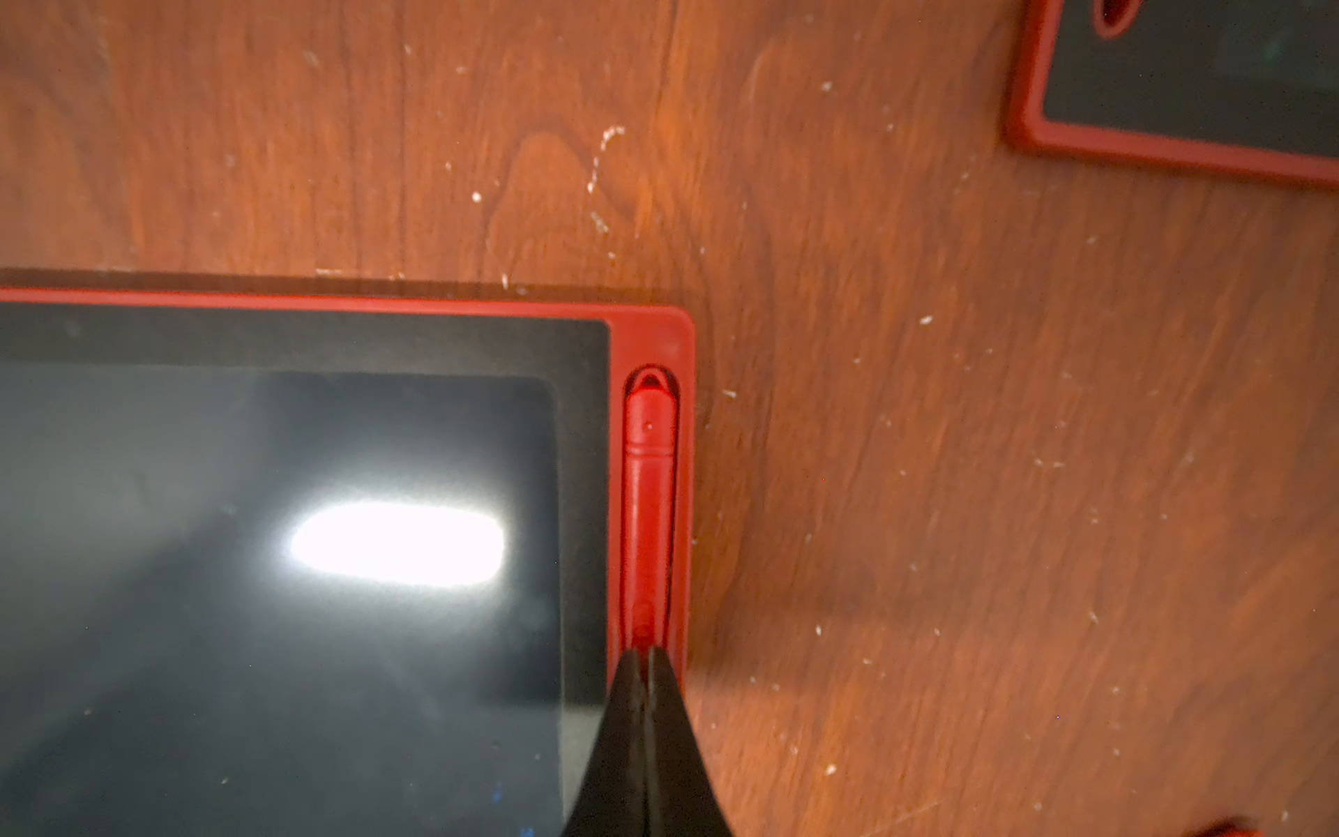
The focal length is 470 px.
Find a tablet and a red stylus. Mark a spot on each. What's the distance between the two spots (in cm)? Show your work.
Tablet: pixel (314, 492), depth ~ 8.7 cm
Red stylus: pixel (653, 402), depth ~ 8.3 cm
Difference across the image ~ 6.5 cm
Depth difference = 8.7 - 8.3 = 0.4 cm
Straight-line distance = sqrt(difference across the image**2 + depth difference**2) = sqrt(6.5**2 + 0.4**2) = 6.5 cm
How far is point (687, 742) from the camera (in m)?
0.068
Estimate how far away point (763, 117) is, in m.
0.077
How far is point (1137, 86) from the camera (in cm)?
7.7
